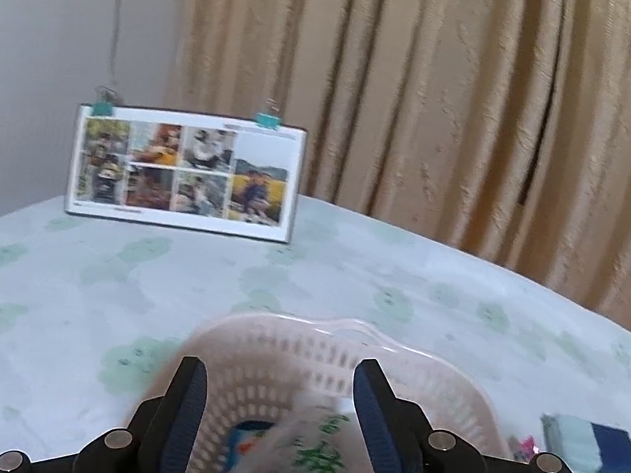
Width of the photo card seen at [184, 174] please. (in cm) 14.1
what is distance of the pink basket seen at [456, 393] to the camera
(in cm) 19.0
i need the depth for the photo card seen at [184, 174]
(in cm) 44.2
